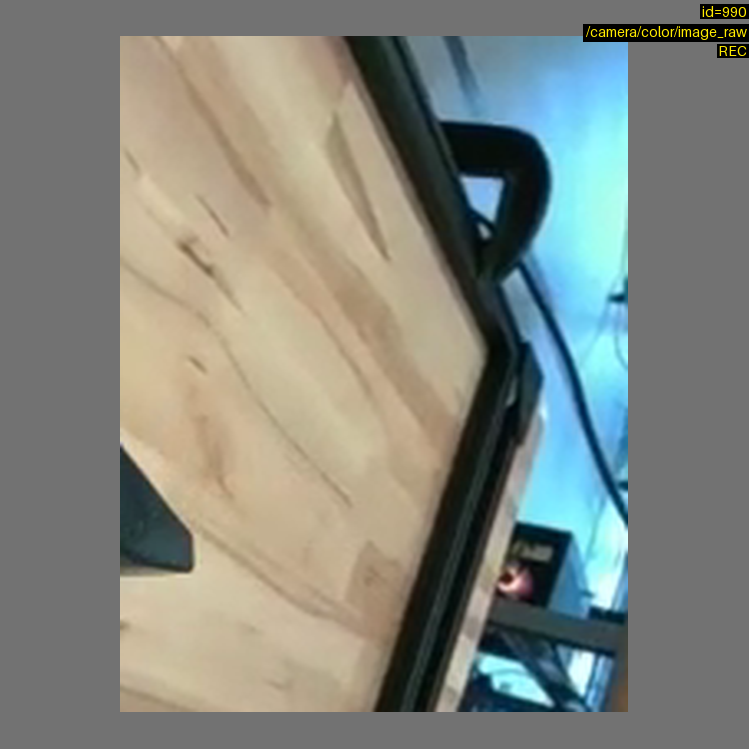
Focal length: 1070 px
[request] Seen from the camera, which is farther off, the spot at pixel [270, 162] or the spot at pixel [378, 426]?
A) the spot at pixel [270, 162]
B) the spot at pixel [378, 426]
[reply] B) the spot at pixel [378, 426]
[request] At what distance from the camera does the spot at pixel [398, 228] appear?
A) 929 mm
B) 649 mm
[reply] B) 649 mm
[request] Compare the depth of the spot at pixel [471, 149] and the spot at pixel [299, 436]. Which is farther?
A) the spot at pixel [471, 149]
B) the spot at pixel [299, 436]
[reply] A) the spot at pixel [471, 149]
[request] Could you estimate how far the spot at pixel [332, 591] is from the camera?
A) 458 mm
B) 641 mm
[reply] B) 641 mm
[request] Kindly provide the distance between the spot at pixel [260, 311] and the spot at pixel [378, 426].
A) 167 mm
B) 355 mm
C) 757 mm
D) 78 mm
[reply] A) 167 mm
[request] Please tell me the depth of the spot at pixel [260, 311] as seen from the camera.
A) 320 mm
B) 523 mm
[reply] B) 523 mm
